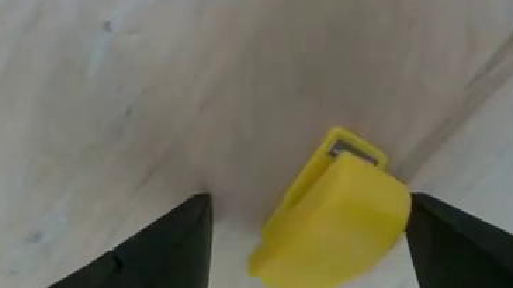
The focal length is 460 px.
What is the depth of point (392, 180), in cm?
10.2
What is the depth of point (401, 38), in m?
0.100
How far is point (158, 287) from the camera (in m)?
0.069
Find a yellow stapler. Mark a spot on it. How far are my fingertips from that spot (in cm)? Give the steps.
Where the fingertips would meet: at (307, 209), depth ≈ 11.0 cm
Yellow stapler: at (329, 217), depth ≈ 9.7 cm
Ahead = object depth − fingertip depth = 9.7 − 11.0 = -1.3 cm
Right of the fingertips ≈ 0.4 cm
Down from the fingertips ≈ 0.0 cm
Total distance = √(ahead² + right² + down²) = √((-1.3)² + 0.4² + 0.0²) = 1.4 cm
